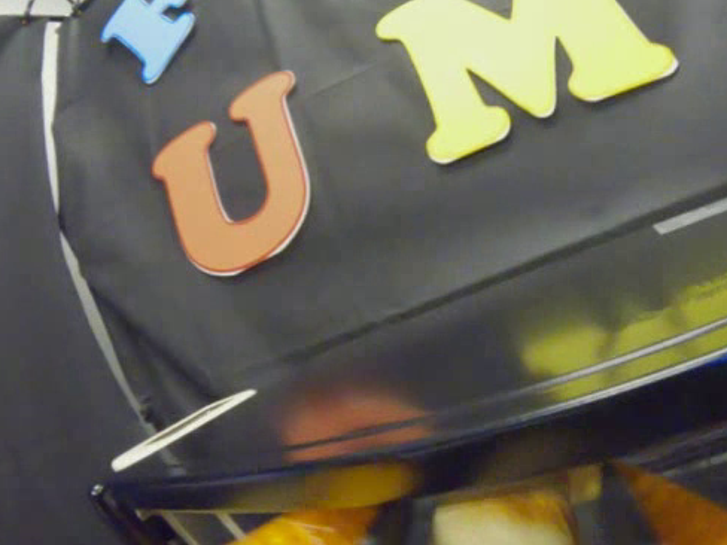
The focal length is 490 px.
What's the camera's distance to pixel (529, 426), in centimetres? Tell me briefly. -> From where the picture was taken, pixel (529, 426) is about 8.3 cm away.
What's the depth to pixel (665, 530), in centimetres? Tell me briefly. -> Along the camera's viewing axis, pixel (665, 530) is 7.9 cm out.
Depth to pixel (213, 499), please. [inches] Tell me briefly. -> The estimated depth of pixel (213, 499) from the camera is 5.3 in.
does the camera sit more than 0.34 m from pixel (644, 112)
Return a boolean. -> True
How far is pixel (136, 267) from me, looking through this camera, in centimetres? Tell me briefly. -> The distance from the camera to pixel (136, 267) is 91.0 cm.
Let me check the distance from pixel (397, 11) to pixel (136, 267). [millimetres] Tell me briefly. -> The distance separating pixel (397, 11) and pixel (136, 267) is roughly 717 mm.
